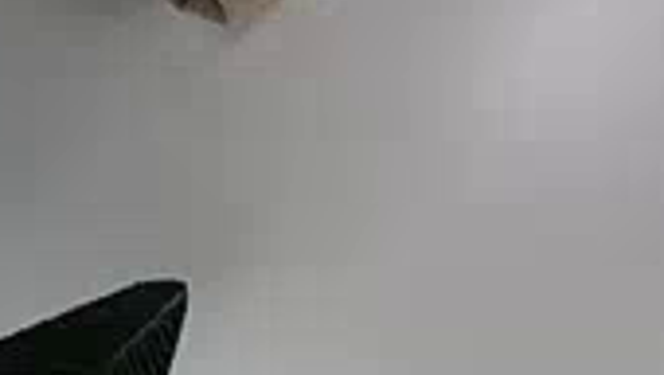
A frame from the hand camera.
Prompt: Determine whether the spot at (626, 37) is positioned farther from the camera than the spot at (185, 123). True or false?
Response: True

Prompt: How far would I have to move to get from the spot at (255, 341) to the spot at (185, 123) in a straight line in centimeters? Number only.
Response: 8.2

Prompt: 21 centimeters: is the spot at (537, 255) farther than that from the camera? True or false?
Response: True

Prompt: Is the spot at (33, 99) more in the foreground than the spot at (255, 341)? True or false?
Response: True

